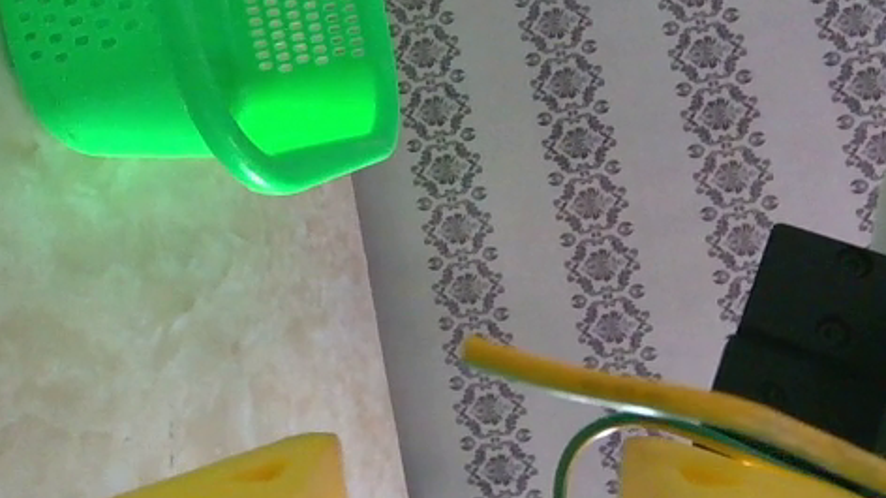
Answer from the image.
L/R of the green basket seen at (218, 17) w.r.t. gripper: left
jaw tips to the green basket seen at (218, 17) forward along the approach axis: 39.2 centimeters
